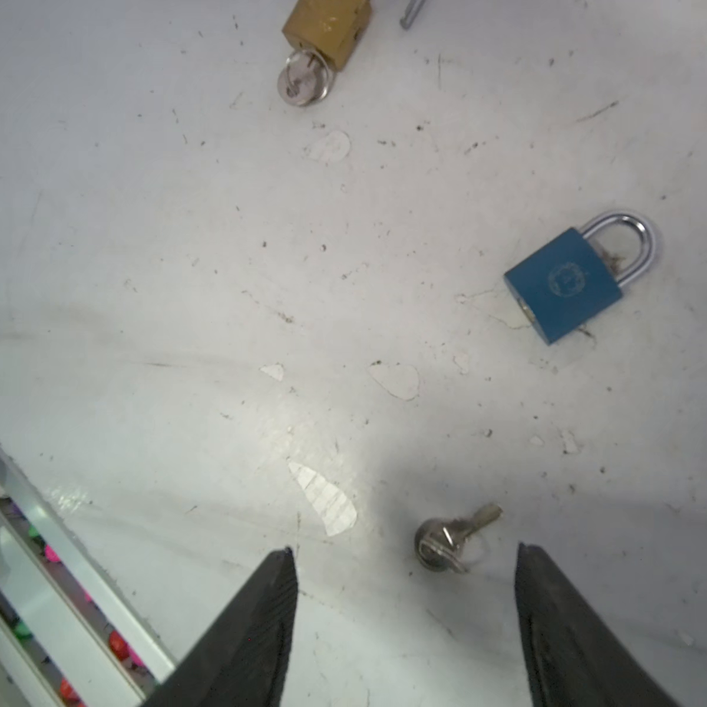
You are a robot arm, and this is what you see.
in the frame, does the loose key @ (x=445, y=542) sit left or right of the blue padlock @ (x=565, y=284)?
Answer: left
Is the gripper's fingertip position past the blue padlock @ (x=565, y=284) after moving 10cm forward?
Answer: yes
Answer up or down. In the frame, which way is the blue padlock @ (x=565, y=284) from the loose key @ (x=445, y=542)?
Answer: up
